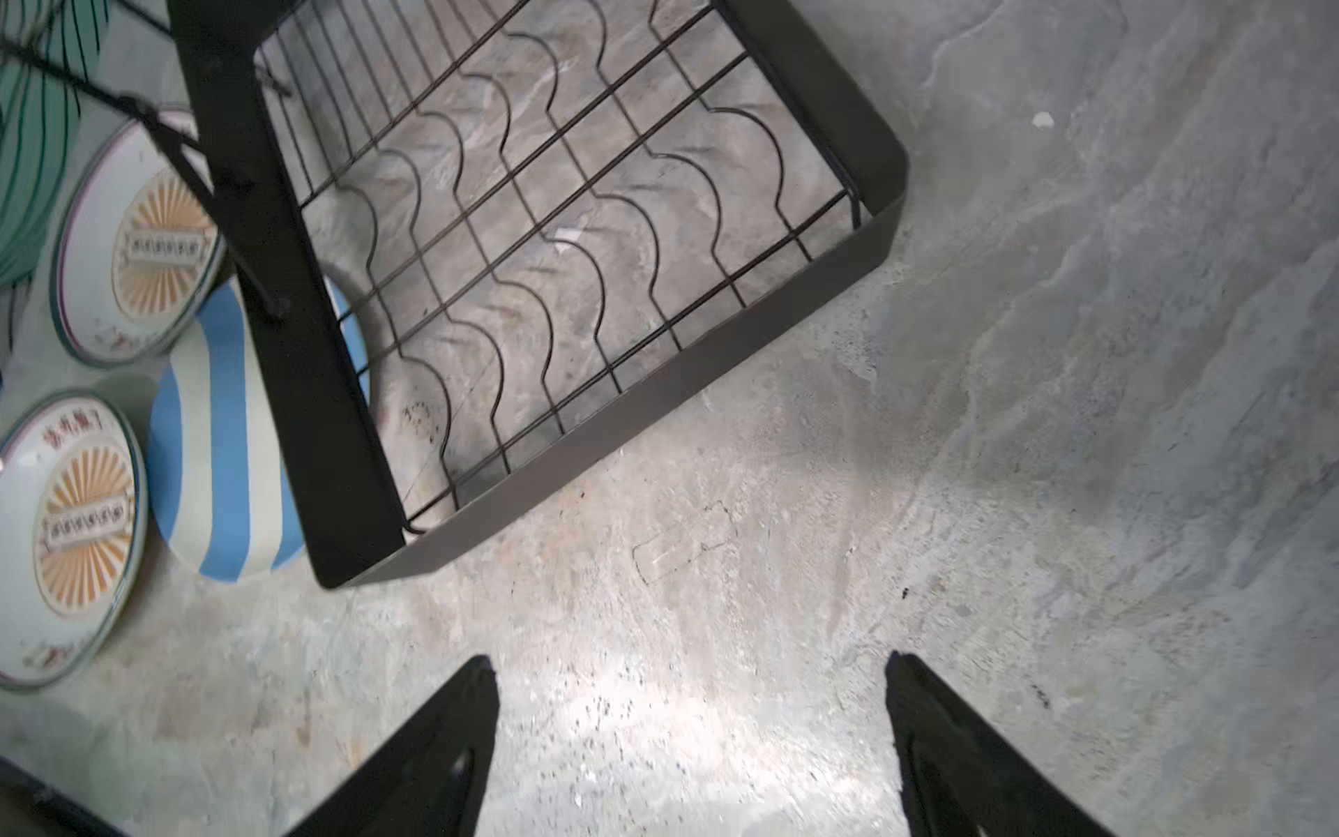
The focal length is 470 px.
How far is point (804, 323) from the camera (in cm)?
23.3
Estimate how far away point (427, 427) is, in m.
0.28
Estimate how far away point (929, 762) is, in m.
0.07
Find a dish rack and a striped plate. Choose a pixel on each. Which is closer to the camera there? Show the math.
Dish rack: pixel (583, 190), depth ≈ 25.0 cm
Striped plate: pixel (225, 513), depth ≈ 31.8 cm
Comparison: 25.0 < 31.8
Closer to the camera: dish rack
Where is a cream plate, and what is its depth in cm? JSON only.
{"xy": [137, 251], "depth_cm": 38.3}
